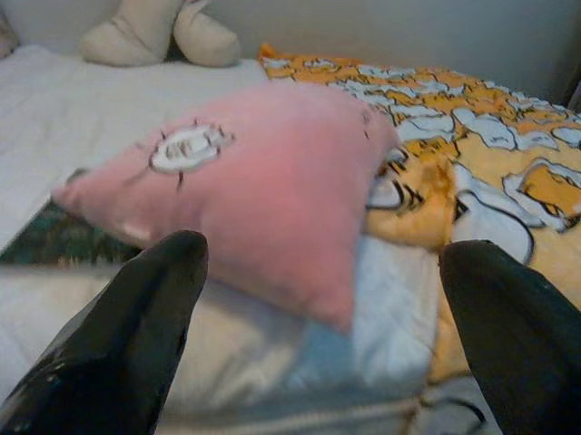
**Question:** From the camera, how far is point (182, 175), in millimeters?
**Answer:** 314 mm.

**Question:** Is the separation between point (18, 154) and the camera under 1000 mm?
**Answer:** Yes

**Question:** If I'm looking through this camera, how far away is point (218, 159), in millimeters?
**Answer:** Somewhere near 322 mm.

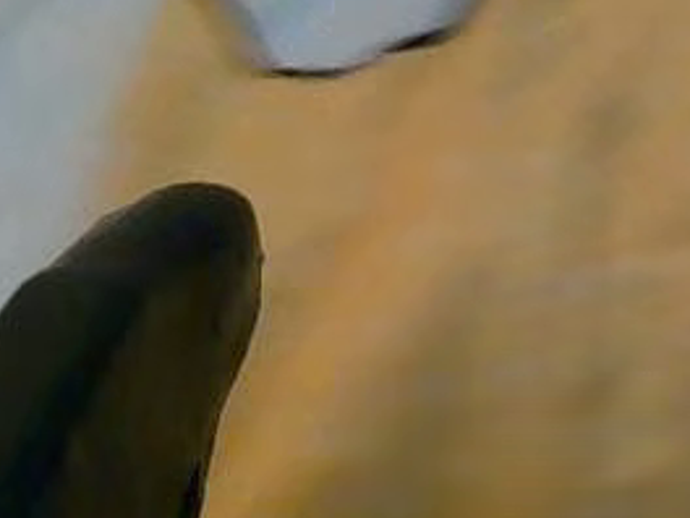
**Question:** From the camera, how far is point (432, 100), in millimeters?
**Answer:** 356 mm.

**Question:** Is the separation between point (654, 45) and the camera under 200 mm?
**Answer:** No

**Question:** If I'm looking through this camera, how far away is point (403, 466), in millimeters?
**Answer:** Somewhere near 293 mm.

